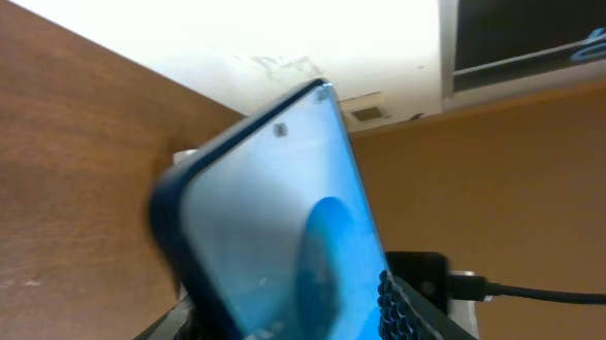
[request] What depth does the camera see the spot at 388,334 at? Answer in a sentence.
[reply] The distance from the camera to the spot at 388,334 is 79 mm.
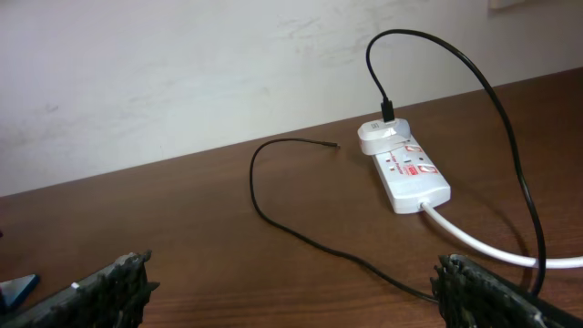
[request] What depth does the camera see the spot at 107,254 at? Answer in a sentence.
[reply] The distance from the camera to the spot at 107,254 is 422 mm.
